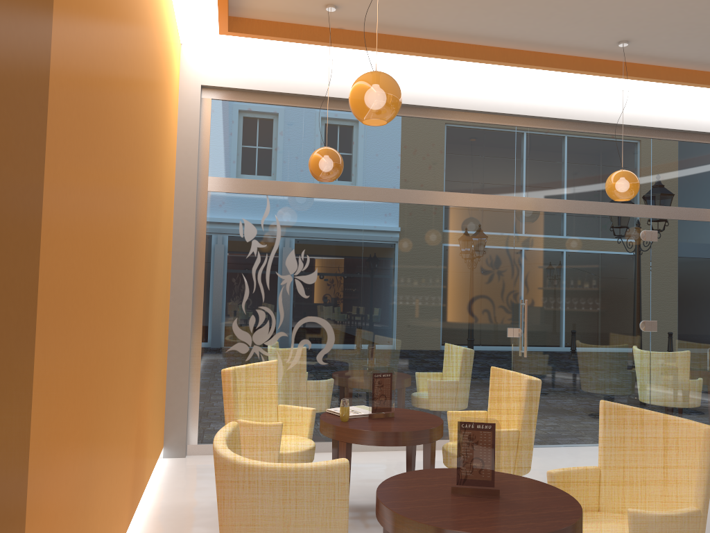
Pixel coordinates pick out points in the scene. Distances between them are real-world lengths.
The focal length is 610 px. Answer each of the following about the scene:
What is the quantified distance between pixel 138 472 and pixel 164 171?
227 centimetres

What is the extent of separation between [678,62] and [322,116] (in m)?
3.67

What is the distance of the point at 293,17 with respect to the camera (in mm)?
5492

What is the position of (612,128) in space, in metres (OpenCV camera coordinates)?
(2.85, -1.53, 6.80)

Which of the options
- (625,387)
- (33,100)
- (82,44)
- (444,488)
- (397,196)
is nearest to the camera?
(33,100)

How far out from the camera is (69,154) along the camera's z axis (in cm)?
207

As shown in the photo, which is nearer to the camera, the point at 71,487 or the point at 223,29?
the point at 71,487

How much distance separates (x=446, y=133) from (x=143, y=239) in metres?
3.64

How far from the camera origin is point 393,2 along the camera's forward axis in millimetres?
5153

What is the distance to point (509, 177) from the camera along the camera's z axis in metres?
6.54

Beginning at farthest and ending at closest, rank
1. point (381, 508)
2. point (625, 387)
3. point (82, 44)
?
1. point (625, 387)
2. point (381, 508)
3. point (82, 44)

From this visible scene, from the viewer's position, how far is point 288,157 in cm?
608

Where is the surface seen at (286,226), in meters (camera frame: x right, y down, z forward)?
(-0.68, -0.39, 6.04)

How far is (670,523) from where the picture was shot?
2.54 metres

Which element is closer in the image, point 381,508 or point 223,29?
point 381,508

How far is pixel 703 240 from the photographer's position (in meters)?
6.98

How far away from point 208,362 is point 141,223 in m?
2.38

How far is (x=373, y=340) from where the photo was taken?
20.2ft

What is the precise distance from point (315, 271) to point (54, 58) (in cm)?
431

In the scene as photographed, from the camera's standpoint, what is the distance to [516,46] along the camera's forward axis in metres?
5.98

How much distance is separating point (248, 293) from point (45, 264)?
4108 millimetres

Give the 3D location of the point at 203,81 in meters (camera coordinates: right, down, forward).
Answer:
(-1.44, -1.76, 5.86)

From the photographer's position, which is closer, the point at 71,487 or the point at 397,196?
the point at 71,487
